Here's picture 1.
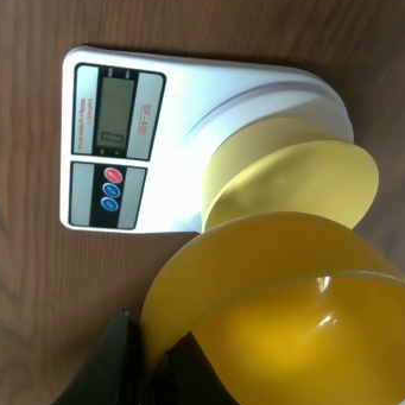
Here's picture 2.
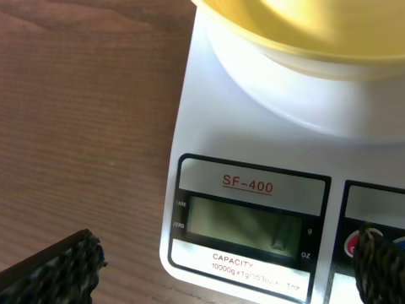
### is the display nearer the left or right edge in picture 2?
Right

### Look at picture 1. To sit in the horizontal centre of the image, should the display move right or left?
Right

